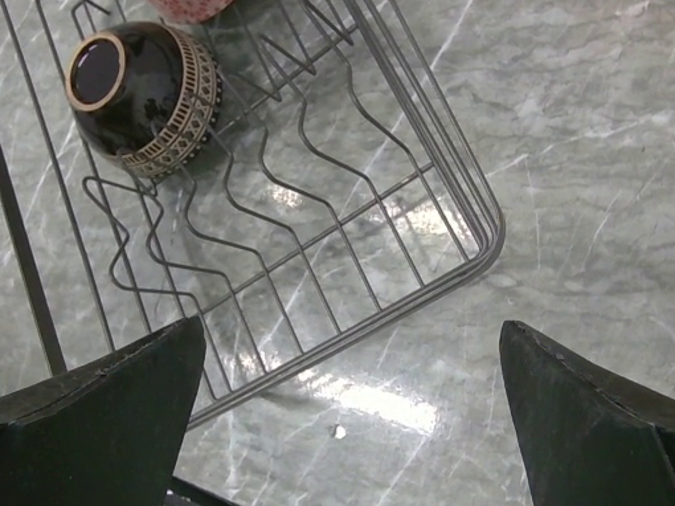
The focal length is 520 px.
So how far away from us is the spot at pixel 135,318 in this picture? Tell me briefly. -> From the lens, the spot at pixel 135,318 is about 42.5 cm away.
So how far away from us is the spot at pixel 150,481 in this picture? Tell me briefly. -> From the lens, the spot at pixel 150,481 is about 11.6 cm away.
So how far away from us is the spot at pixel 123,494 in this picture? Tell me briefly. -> From the lens, the spot at pixel 123,494 is about 10.4 cm away.
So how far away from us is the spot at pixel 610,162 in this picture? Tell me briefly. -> From the lens, the spot at pixel 610,162 is about 28.3 cm away.
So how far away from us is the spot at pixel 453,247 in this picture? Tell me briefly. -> From the lens, the spot at pixel 453,247 is about 31.7 cm away.
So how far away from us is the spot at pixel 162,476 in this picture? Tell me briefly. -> From the lens, the spot at pixel 162,476 is about 12.2 cm away.
